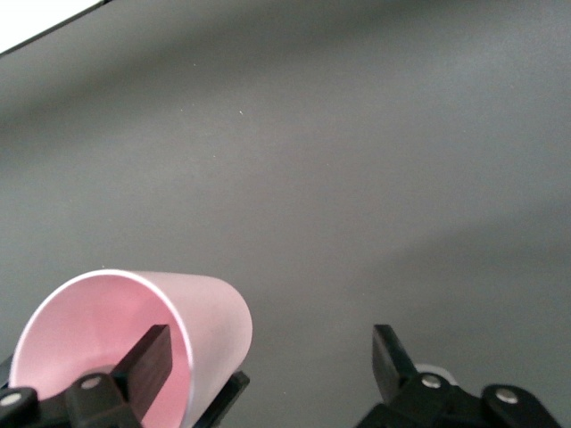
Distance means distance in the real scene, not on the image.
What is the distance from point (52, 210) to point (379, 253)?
0.594m

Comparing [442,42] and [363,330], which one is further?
[363,330]

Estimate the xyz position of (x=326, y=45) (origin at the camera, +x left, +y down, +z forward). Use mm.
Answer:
(-57, -252, 507)

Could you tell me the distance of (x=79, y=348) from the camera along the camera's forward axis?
0.562 ft

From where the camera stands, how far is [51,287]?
0.662m

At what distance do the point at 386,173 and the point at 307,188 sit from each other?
0.122 m

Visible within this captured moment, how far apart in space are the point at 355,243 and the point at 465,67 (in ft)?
0.967

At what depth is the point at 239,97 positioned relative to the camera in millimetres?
542

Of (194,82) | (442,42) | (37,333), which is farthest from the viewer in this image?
(194,82)

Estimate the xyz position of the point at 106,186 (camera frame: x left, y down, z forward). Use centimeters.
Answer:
(32.2, -5.1, 60.9)

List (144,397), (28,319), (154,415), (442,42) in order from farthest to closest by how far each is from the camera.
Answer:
(28,319) > (442,42) > (154,415) > (144,397)

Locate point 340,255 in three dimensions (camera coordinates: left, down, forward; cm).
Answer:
(-8.3, 6.3, 54.6)

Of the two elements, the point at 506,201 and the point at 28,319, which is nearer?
the point at 506,201

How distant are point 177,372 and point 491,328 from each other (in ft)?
1.626

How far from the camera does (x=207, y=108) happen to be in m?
0.554

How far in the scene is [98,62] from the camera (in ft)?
1.902

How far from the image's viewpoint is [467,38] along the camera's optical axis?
0.471 m

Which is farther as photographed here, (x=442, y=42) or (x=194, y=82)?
(x=194, y=82)

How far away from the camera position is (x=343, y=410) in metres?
0.580

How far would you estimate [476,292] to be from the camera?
1.688 ft

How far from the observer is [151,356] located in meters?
0.132

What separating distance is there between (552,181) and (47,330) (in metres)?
0.585

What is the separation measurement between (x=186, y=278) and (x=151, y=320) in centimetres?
5.6
